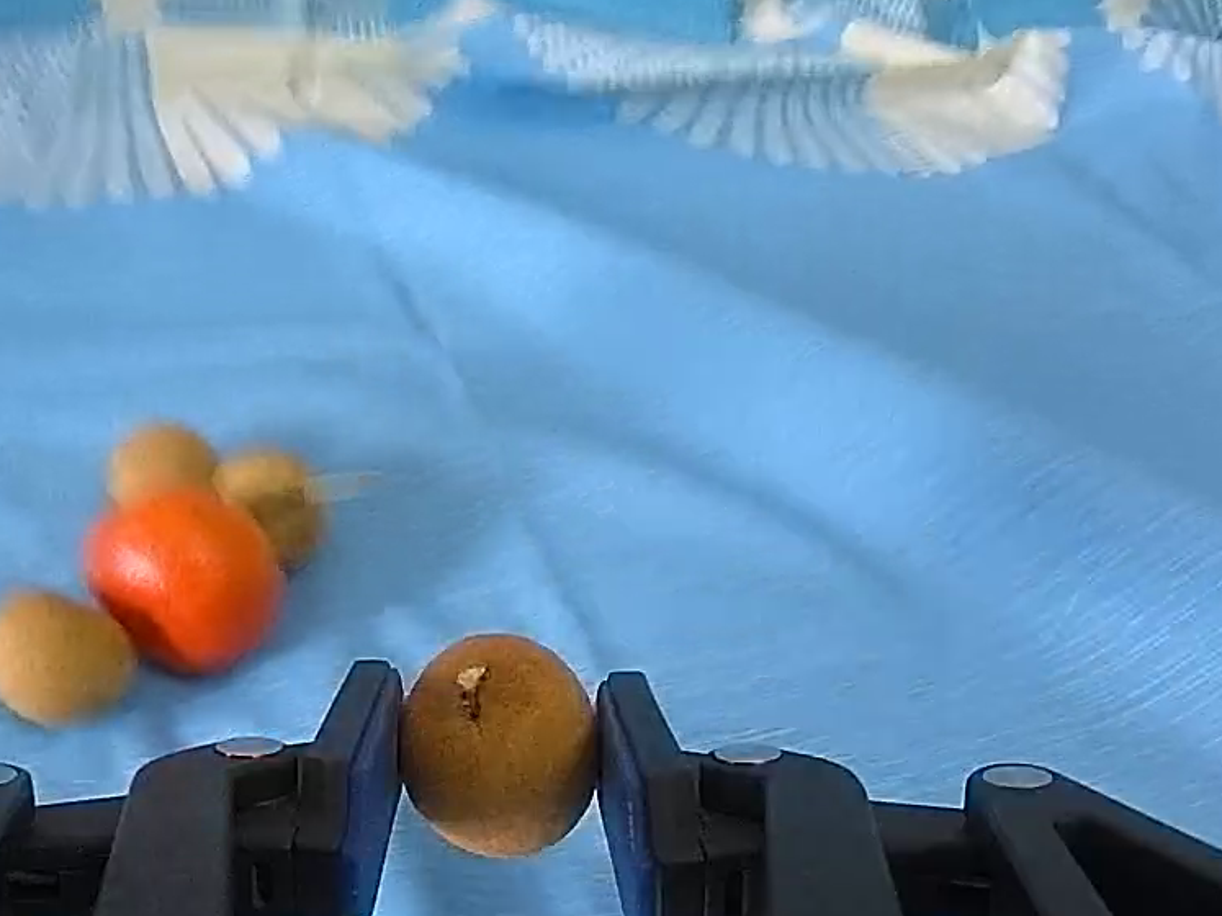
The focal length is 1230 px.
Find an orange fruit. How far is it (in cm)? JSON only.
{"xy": [184, 566], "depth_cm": 22.1}
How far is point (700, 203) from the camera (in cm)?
41.4
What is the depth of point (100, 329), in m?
0.32
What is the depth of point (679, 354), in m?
0.31
